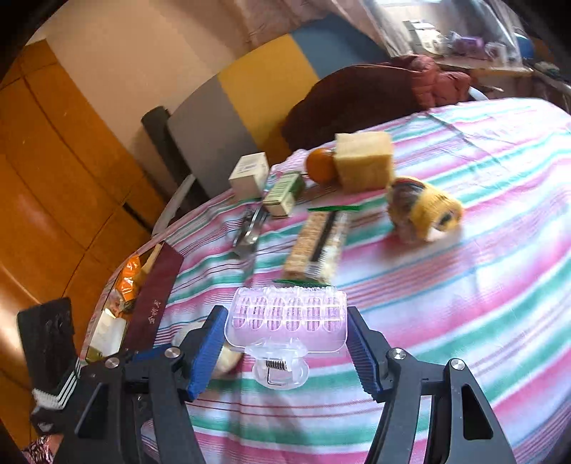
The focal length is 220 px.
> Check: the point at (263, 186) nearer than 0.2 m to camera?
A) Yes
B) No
B)
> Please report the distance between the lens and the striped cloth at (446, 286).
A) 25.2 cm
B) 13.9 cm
B)
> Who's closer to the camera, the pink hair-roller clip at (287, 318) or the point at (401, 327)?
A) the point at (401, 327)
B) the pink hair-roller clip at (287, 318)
B)
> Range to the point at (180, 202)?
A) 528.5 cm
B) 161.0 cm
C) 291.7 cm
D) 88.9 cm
D)
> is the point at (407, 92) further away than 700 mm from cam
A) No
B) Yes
A)
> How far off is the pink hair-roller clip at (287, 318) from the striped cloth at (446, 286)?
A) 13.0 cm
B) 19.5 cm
A)
